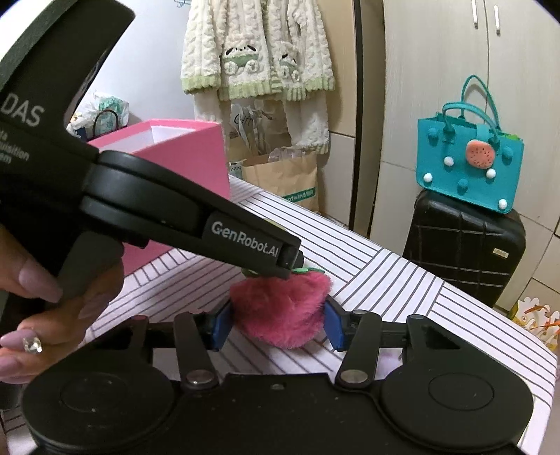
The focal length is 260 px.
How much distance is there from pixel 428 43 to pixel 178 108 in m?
1.200

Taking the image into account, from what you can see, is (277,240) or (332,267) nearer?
(277,240)

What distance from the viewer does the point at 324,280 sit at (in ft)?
0.473

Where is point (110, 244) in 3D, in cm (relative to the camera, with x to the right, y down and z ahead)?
(-6.5, 0.1, 8.8)

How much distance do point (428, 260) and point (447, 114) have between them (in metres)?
0.438

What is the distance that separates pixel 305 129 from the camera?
1025mm

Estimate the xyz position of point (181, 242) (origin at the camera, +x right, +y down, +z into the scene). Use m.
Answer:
(-0.025, 0.000, 0.066)

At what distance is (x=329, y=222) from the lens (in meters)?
0.275

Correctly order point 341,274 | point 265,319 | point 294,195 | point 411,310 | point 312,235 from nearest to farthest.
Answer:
point 265,319
point 411,310
point 341,274
point 312,235
point 294,195

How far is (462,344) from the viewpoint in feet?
0.212

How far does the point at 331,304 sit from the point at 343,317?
0.76 inches

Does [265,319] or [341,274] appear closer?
[265,319]

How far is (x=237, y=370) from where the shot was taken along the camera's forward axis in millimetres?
147

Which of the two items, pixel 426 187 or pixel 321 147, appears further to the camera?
pixel 321 147

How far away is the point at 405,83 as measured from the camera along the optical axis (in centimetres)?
62.4

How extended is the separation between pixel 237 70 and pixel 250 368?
0.843m

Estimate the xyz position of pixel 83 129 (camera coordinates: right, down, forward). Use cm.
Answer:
(-83.0, -48.8, 81.6)

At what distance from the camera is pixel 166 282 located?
213mm

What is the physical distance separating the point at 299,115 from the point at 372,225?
54.6cm

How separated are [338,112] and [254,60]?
1.426ft

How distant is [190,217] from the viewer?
0.217ft

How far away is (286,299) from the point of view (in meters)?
0.129

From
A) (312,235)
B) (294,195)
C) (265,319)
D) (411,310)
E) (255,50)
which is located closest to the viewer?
(265,319)
